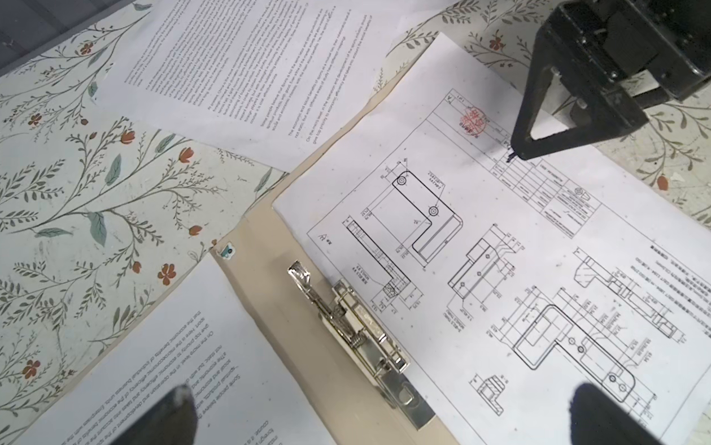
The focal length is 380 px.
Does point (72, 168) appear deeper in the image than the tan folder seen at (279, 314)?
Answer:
yep
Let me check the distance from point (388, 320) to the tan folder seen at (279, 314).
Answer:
8.5 cm
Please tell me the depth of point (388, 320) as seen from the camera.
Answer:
27.8 cm
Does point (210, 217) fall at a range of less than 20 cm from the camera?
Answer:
nope
